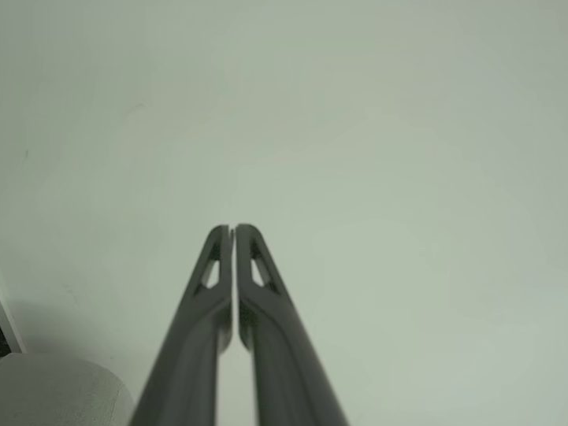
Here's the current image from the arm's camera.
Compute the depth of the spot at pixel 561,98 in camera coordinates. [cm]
60.8 centimeters
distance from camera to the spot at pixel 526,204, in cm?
70.3 centimeters
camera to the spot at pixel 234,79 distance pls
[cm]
53.0 centimeters
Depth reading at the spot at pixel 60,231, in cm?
62.0 centimeters
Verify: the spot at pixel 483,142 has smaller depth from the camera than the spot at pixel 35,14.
no
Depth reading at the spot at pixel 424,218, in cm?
70.0 centimeters
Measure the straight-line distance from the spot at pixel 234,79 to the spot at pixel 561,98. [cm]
47.6 centimeters
